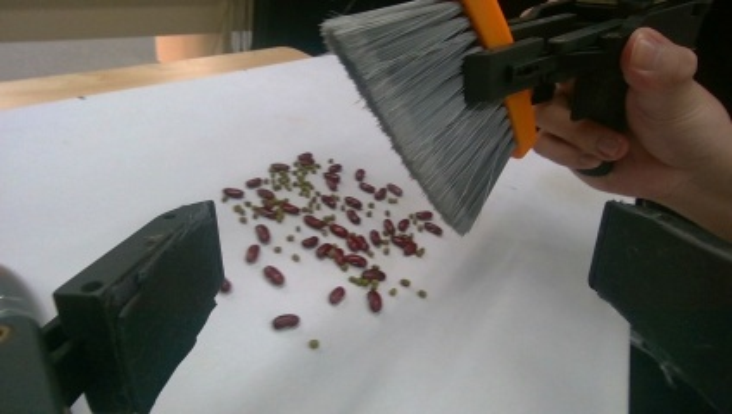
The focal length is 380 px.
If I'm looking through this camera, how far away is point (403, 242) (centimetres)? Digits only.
28.9
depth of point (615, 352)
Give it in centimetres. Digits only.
25.1
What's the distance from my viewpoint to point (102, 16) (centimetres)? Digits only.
129.8
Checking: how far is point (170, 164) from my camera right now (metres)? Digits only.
0.306
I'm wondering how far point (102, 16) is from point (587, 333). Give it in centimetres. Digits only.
167.5
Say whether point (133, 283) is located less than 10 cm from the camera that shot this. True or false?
True.
